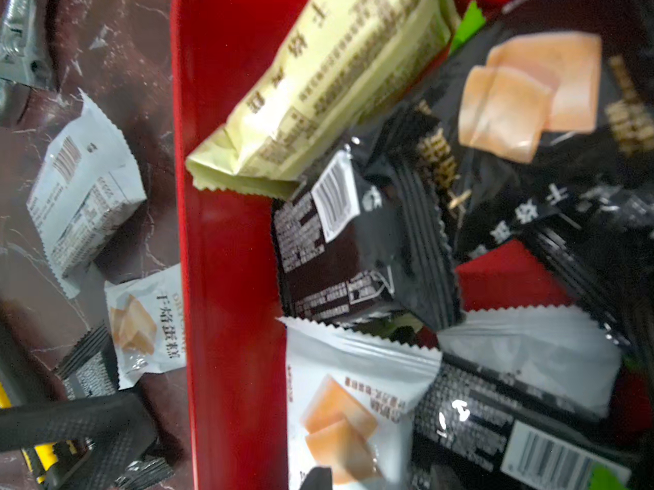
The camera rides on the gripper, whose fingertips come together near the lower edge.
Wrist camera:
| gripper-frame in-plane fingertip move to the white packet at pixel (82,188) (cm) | left: 15 and up: 5 |
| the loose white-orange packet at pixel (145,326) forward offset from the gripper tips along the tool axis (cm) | 8 |
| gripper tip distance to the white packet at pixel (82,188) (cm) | 19 |
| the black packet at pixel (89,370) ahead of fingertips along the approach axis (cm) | 9 |
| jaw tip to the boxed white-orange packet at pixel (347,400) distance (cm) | 2 |
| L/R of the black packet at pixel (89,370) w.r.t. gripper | left |
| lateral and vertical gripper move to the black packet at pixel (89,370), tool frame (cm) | left: 16 and down: 4 |
